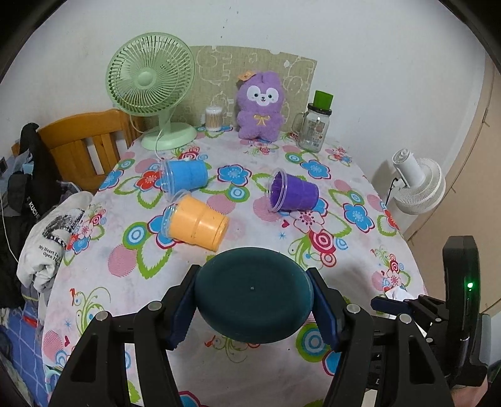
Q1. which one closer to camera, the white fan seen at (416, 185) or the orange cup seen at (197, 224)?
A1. the orange cup

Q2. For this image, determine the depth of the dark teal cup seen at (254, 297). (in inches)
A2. 3.4 in

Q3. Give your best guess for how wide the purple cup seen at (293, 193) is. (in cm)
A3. 6.1 cm

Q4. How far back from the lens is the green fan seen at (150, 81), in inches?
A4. 11.4 in

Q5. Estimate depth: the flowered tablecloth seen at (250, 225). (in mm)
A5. 324 mm

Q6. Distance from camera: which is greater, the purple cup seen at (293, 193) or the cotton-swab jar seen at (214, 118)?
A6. the cotton-swab jar

